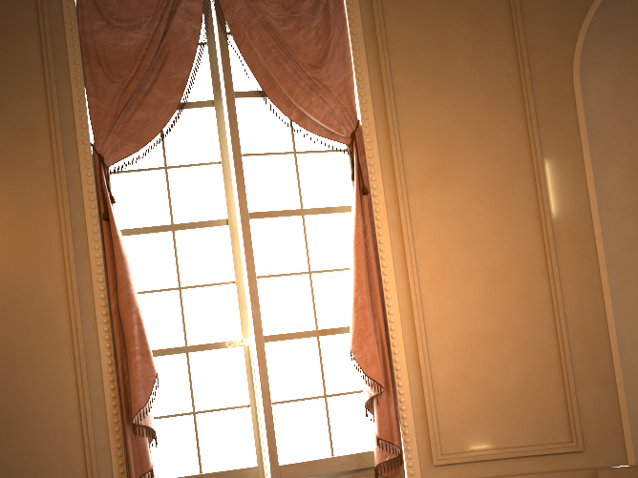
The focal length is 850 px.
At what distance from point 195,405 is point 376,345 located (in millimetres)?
974

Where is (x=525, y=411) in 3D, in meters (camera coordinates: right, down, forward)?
(0.97, 0.81, 3.90)

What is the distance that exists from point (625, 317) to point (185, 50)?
2.48m

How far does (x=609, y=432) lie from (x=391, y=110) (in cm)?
185

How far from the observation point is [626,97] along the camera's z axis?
421 centimetres

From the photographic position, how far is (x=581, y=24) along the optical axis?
4.01 m

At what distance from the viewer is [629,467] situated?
366 cm

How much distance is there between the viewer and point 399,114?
13.8 ft

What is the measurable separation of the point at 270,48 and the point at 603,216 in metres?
1.81

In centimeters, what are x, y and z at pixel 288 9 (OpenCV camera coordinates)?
(-15, -113, 431)

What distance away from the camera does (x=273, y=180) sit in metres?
4.34

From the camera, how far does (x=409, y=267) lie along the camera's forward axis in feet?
13.4

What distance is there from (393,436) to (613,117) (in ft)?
6.18

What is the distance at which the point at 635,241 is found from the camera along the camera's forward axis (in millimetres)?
4081

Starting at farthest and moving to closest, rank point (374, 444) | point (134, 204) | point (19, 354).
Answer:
1. point (134, 204)
2. point (374, 444)
3. point (19, 354)

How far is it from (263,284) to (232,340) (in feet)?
1.07

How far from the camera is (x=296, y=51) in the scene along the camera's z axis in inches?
170

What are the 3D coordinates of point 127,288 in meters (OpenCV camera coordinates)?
(-0.88, 0.23, 3.89)

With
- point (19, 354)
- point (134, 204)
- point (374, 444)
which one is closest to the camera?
point (19, 354)

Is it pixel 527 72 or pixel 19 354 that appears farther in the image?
pixel 527 72

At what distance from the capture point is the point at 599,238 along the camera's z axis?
12.7 feet

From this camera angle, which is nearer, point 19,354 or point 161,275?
point 19,354

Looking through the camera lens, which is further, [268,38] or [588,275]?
[268,38]
